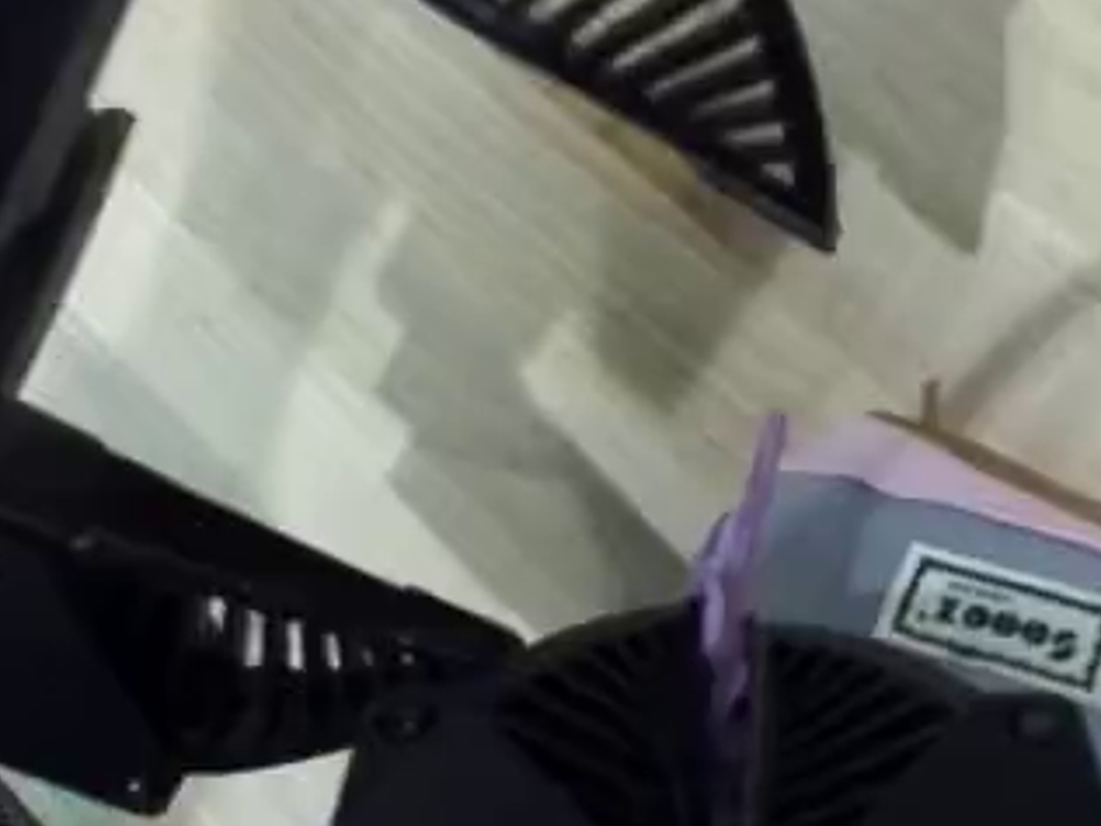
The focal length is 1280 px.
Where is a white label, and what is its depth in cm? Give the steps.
Location: (1012, 625)
Endpoints: (989, 670), (1021, 574)
Apparent span = sqrt((1021 - 989)^2 + (670 - 574)^2) = 101 px
Actual span: about 1.7 cm
Depth = focal length * actual span / apparent span = 1280 * 1.7 / 101 = 21.5 cm
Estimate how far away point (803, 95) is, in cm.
18.0
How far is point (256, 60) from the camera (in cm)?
32.5
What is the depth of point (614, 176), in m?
0.289
